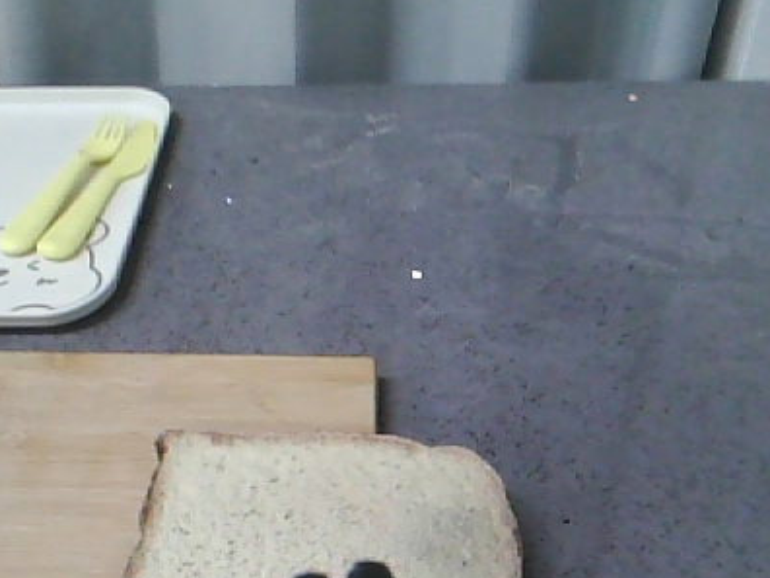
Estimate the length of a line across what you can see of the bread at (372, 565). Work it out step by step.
Physical span ≈ 13.7 cm
Edges: (127, 565), (520, 565)
Span in pixels = 520 - 127 = 393 px
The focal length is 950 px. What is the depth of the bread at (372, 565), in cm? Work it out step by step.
Distance = focal length · physical span / span in pixels = 950 · 13.7 / 393 = 33.1 cm
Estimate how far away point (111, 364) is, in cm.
44.0
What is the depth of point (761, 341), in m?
0.471
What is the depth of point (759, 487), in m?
0.399
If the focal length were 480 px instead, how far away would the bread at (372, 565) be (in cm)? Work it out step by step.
Distance = focal length · physical span / span in pixels = 480 · 13.7 / 393 = 16.7 cm
